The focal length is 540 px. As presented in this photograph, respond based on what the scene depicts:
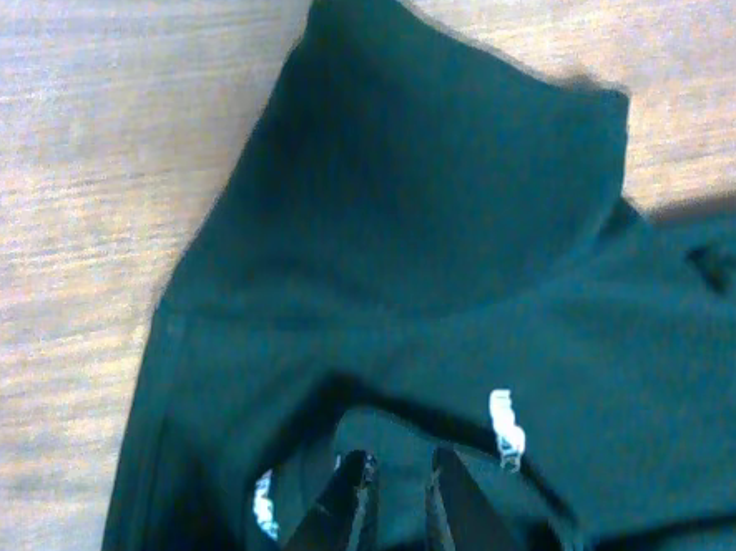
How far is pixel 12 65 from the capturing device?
231mm

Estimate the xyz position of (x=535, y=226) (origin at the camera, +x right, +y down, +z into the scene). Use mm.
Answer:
(72, -21, 228)

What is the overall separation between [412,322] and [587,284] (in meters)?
0.079

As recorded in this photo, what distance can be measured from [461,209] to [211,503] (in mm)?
157

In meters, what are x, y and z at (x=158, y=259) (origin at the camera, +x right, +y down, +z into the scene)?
(-0.086, -0.006, 0.226)

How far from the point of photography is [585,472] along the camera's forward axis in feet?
0.736

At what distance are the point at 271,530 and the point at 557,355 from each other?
0.446 feet

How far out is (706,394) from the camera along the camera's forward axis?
231mm

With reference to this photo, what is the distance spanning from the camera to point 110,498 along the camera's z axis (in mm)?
215

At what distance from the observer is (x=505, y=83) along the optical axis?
0.782 feet

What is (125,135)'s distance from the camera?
0.756ft

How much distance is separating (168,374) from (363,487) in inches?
6.33

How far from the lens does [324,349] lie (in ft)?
0.733

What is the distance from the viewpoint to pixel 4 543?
8.29 inches

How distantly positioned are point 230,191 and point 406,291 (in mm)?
85

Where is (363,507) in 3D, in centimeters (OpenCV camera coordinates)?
(-0.1, 3.3, 7.6)

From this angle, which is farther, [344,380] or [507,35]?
[507,35]

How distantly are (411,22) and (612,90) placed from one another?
0.092 meters

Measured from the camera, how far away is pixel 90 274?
8.80 inches

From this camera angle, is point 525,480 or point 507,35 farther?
point 507,35

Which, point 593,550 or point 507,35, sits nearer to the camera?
point 593,550
